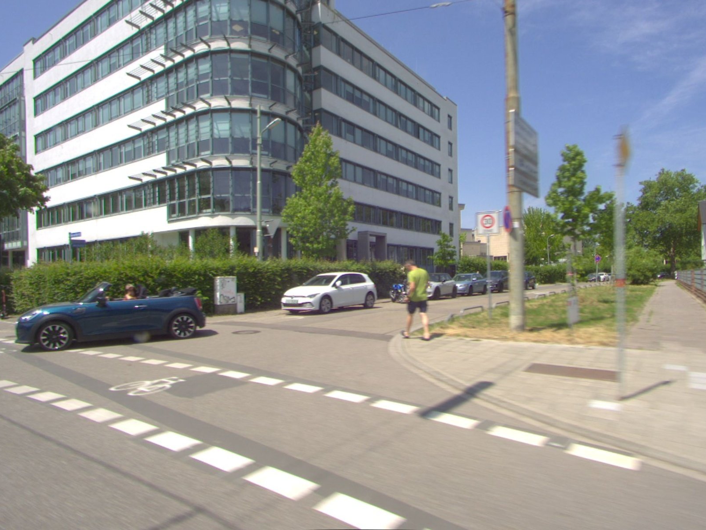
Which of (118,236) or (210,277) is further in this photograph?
(118,236)

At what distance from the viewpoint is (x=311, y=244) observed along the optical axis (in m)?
23.1

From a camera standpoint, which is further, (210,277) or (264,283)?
(264,283)

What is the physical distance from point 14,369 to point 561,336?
10.0 metres

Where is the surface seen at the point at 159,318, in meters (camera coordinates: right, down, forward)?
(-4.48, 1.19, 10.05)

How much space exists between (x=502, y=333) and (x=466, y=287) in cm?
1740

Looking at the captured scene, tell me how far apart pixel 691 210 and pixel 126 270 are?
81.4m

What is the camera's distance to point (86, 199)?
106 feet

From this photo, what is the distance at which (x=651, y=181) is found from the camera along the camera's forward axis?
76.8 metres

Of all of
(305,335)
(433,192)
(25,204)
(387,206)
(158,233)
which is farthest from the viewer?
(433,192)

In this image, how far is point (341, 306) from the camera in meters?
16.1

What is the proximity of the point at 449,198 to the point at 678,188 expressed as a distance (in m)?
51.1

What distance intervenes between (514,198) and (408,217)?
111ft

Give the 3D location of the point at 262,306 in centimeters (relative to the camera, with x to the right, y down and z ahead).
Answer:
(-365, 159, 1742)

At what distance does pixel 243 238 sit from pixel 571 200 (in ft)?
75.4

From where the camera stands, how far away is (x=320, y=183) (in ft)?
76.0

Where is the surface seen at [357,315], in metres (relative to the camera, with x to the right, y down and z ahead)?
(0.13, 1.68, 14.96)

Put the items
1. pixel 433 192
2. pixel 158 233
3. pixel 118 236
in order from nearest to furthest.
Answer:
1. pixel 158 233
2. pixel 118 236
3. pixel 433 192

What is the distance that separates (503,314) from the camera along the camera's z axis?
1383cm

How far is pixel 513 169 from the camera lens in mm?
8880

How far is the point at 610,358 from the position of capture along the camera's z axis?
23.1ft

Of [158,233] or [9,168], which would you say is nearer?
[9,168]

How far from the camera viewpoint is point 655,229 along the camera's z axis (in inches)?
2799
